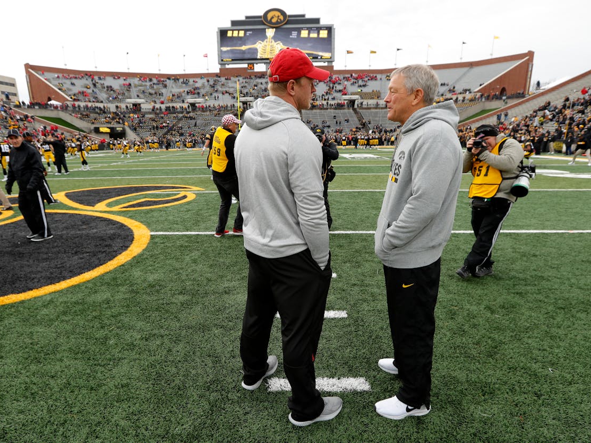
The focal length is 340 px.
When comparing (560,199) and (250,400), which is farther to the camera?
(560,199)

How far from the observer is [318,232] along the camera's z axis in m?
1.78

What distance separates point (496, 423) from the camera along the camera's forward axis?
2.14m

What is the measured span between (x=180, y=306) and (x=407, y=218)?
8.56 feet

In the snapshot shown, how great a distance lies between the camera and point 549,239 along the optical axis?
18.8 ft

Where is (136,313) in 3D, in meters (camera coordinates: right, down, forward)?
(-1.58, 0.92, 3.39)

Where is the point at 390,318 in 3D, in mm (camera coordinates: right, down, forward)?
(608, 627, 2233)

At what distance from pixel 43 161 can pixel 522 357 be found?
2857 cm

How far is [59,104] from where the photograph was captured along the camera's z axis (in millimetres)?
50501

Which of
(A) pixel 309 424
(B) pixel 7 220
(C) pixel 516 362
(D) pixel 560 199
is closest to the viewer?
(A) pixel 309 424

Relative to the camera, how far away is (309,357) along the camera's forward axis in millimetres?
1966

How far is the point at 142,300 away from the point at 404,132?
3119 mm

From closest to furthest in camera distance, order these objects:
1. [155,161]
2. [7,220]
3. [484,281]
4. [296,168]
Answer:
1. [296,168]
2. [484,281]
3. [7,220]
4. [155,161]

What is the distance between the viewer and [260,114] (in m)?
1.77

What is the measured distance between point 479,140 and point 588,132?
64.6 feet

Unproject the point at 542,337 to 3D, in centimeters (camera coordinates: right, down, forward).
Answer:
(213, 100, 301)

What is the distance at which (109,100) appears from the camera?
62.2 metres

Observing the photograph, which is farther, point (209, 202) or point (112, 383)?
point (209, 202)

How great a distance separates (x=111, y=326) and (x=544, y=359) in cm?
368

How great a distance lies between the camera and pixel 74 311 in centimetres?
342

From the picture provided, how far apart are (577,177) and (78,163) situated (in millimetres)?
25201

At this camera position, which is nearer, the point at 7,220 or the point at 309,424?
the point at 309,424

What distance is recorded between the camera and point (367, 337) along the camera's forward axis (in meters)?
3.03
